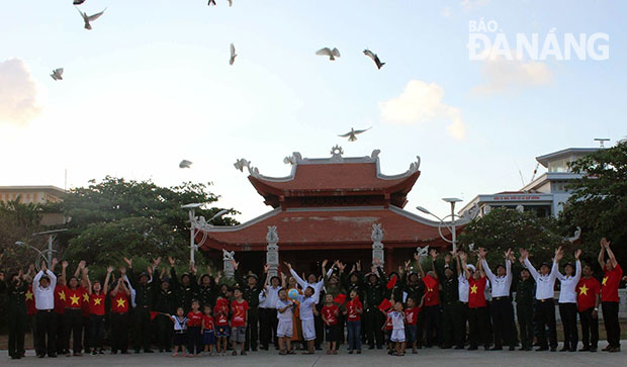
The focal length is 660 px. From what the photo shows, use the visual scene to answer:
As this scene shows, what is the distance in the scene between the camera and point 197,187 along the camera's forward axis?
42.1 metres

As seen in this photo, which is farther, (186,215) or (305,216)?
(186,215)

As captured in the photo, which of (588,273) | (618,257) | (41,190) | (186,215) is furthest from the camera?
(41,190)

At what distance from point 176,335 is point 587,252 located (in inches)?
754

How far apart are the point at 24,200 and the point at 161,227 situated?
37079mm

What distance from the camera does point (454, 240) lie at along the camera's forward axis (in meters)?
25.2

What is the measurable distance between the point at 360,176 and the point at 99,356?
21.0 m

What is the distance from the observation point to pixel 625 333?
52.6 ft

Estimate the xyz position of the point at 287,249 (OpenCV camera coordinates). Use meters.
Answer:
(-1.09, 2.78, 27.92)

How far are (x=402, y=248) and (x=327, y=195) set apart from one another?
4331 millimetres

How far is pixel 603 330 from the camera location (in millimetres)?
17016

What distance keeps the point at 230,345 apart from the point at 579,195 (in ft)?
54.0

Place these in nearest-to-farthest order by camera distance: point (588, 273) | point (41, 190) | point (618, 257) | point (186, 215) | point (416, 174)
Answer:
point (588, 273) < point (618, 257) < point (416, 174) < point (186, 215) < point (41, 190)

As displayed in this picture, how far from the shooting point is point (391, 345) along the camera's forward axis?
1202cm

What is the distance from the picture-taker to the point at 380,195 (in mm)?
30766

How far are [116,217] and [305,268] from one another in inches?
511

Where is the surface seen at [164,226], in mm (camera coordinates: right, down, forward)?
(-7330, 2137, 32406)

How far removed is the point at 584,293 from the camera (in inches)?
451

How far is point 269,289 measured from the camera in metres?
13.5

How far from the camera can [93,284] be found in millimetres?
13391

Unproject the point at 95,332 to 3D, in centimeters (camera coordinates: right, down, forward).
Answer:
(-429, 293, 1298)

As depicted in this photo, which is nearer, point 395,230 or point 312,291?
point 312,291

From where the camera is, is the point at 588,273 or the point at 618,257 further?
the point at 618,257
